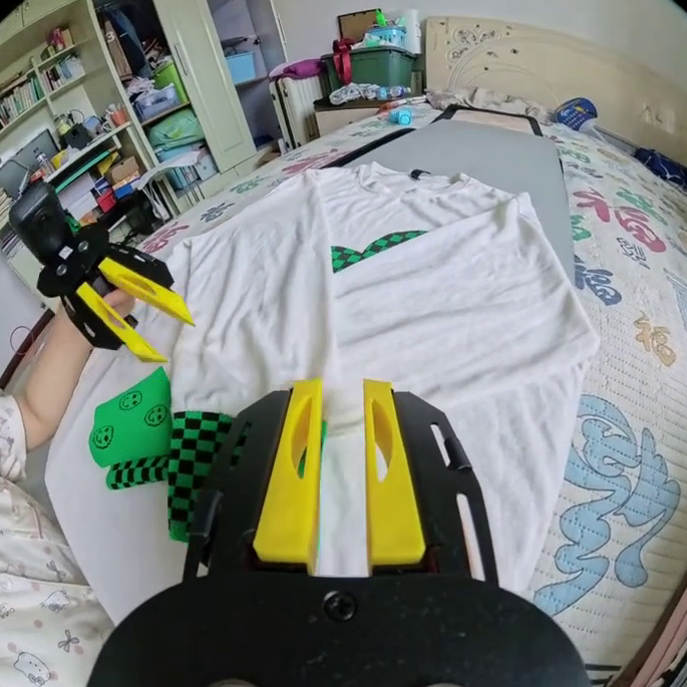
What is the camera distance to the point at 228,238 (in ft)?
1.57

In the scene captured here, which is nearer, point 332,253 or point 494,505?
point 494,505

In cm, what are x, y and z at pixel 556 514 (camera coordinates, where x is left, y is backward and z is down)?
(-17.2, -16.0, 12.9)

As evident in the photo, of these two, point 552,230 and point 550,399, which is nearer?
point 550,399

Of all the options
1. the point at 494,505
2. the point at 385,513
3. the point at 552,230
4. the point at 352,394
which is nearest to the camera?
the point at 385,513

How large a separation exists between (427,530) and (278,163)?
3.514 feet

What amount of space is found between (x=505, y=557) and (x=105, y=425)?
37.6 centimetres

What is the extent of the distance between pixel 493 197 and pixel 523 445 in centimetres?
42.7

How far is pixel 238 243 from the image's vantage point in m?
0.45

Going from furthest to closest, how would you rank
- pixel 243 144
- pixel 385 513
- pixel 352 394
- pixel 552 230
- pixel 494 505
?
pixel 243 144
pixel 552 230
pixel 352 394
pixel 494 505
pixel 385 513

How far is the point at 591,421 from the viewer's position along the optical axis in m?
0.20

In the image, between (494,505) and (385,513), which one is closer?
(385,513)

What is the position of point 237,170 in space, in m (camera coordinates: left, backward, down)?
(1.030, -2.465, -1.737)

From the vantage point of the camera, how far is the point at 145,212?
1880 millimetres

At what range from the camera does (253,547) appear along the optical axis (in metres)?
0.05

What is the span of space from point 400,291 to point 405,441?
238 mm

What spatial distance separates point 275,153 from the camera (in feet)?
8.01

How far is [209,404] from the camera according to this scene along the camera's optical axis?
0.22 meters

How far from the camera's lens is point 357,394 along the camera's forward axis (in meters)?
0.23

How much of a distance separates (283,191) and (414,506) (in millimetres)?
624

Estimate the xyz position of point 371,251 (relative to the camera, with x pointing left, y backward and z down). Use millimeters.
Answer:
(-37, -370, -123)

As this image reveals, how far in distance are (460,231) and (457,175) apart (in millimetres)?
232

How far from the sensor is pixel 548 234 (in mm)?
363
